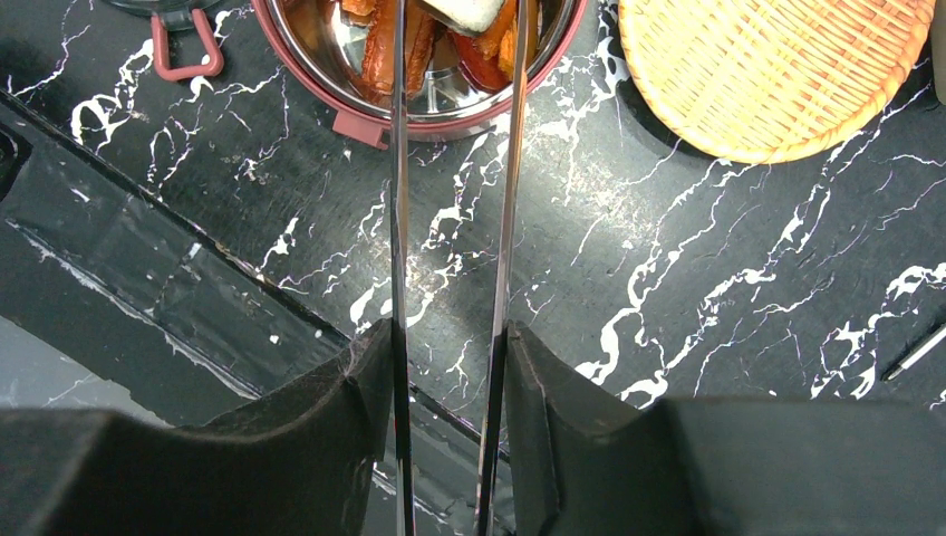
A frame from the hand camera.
If we want the gripper closer to the round woven orange-tan plate at (766, 75), do we nudge it right or left? -> right
Does a forward translation of 10cm leave the gripper's fingertips short of the point level with the round woven orange-tan plate at (766, 75)? -> yes
The round woven orange-tan plate at (766, 75) is fixed in place; which horizontal direction should the round maroon steel-lined lunch-box bowl at (454, 117) be shifted to reach it? -> right
